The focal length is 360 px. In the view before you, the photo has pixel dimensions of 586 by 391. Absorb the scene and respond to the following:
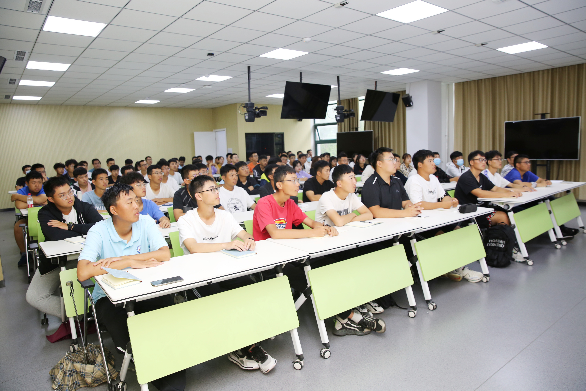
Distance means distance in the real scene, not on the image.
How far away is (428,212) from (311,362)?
2.03 metres

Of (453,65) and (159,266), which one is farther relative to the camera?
(453,65)

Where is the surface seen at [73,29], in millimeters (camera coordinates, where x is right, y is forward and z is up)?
(-2719, 4500, 2051)

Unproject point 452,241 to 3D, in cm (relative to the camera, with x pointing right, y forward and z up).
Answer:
(153, 349, -44)

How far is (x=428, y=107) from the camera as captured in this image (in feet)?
30.5

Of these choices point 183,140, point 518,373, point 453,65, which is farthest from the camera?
point 183,140

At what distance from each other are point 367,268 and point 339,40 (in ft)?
12.6

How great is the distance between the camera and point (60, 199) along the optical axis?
3.29 metres

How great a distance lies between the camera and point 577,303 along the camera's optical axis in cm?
320

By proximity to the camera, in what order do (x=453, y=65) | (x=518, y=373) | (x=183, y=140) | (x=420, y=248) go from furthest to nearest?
(x=183, y=140) → (x=453, y=65) → (x=420, y=248) → (x=518, y=373)

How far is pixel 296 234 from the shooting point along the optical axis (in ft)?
9.34

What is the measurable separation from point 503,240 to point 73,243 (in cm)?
440

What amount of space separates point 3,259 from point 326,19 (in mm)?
5672

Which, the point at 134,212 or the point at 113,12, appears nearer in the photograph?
the point at 134,212

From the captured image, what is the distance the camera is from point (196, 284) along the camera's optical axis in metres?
2.01

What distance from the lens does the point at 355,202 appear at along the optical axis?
358 centimetres

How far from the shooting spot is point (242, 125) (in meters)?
12.0

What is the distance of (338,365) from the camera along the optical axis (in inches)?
94.9

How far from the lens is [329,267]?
265 centimetres

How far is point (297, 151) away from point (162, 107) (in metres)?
4.93

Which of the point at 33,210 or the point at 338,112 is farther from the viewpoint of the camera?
the point at 338,112

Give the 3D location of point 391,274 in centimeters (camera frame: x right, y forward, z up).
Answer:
(82, 301, -66)

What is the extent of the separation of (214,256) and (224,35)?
3.64 m
